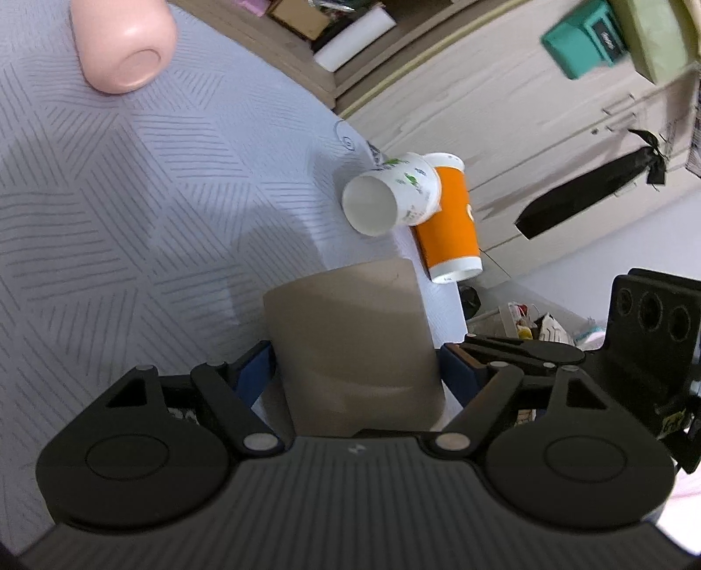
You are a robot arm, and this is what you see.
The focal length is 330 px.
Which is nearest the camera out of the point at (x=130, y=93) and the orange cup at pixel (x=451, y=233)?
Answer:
the point at (x=130, y=93)
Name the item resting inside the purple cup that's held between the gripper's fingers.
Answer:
The held object is grey, not purple.
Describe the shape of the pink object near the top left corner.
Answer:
It is roughly cylindrical with a rounded end.
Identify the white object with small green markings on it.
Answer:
It is a white cup with a green printed pattern.
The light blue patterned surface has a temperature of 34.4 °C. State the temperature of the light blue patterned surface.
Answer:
The light blue patterned surface is at 34.4 °C.
